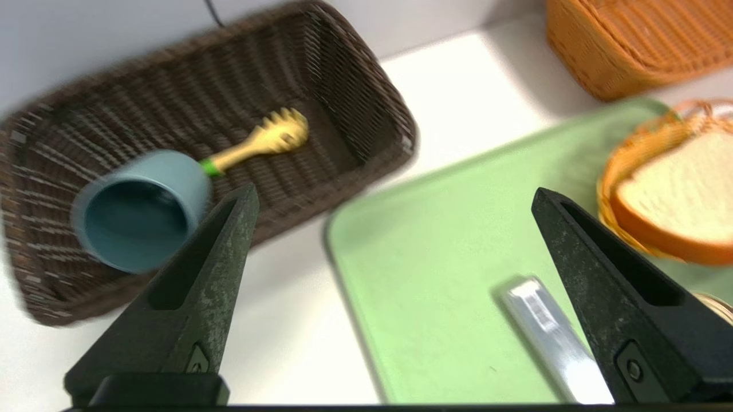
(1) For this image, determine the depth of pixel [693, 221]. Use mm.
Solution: 273 mm
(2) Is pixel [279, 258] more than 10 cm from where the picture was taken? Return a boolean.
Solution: true
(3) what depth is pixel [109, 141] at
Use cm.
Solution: 34 cm
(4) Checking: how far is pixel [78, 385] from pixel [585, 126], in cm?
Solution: 45 cm
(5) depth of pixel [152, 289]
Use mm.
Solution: 78 mm
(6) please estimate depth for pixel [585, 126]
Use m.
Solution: 0.39 m
